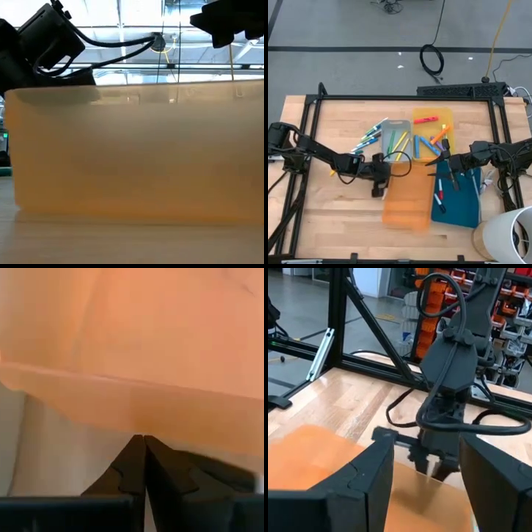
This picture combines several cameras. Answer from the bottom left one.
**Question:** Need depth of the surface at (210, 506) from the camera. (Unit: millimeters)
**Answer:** 45 mm.

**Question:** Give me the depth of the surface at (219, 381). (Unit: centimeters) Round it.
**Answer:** 14 cm.

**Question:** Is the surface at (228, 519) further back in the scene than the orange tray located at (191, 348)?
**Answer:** No.

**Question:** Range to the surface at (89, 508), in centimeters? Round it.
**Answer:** 3 cm.

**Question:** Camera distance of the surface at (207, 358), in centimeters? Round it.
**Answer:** 14 cm.

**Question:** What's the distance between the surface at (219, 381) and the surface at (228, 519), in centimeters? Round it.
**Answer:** 11 cm.

